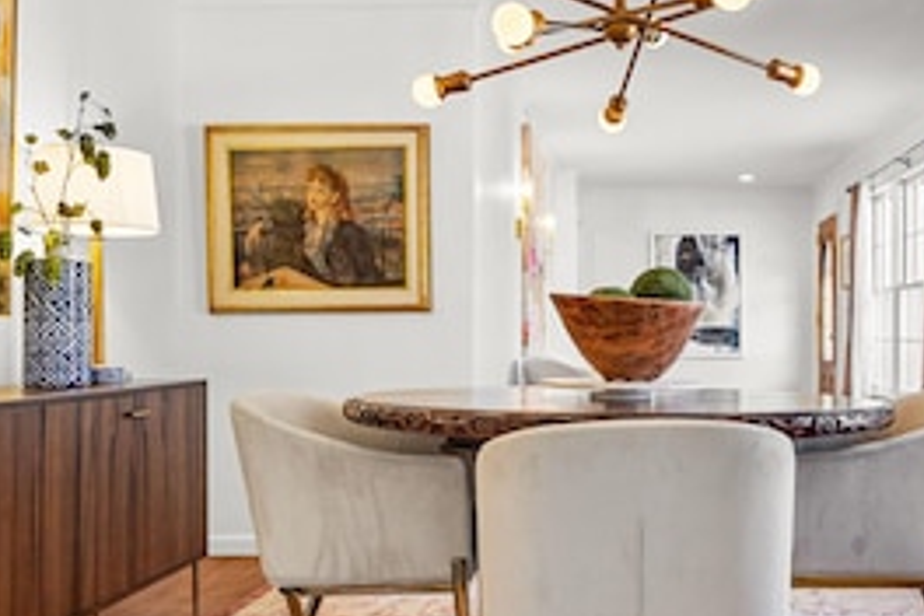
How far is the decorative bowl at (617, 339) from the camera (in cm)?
262.1
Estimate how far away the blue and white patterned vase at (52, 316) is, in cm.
326.0
